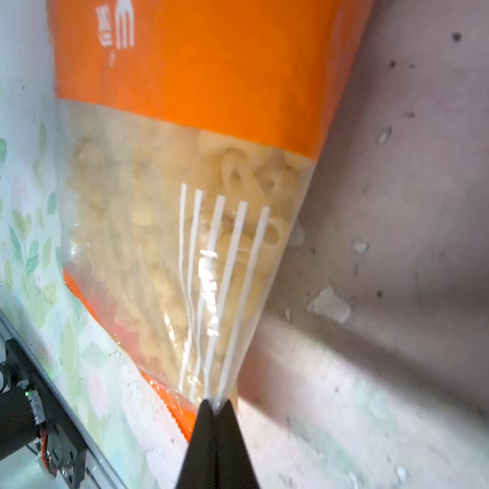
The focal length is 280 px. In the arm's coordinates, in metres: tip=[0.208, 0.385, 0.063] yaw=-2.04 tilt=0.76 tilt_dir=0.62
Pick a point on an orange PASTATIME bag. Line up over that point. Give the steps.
Orange PASTATIME bag: pixel (199, 90)
Spot straight below the gripper: (275, 356)
Gap right in the image ≈ 0.006 m (as if seen from straight overhead; perspective puts the point's pixel left of the landing spot)
Gap up in the image ≈ 0.092 m
Image right, in the arm's axes = (cos(yaw), sin(yaw)) = (cos(-2.04), sin(-2.04)) = (-0.452, -0.892)
Image up, in the arm's axes = (-sin(yaw), cos(yaw)) = (0.892, -0.452)
Move = gap right × image right + gap up × image up = 0.006 × (-0.452, -0.892) + 0.092 × (0.892, -0.452) = (0.079, -0.047) m
New position = tip + move = (0.208, 0.385) + (0.079, -0.047) = (0.287, 0.338) m
Distance to move = √(0.079² + (-0.047)²) = 0.092 m
Lined up before the move (within 0.02 m)? 0.092 ≥ 0.02, so no
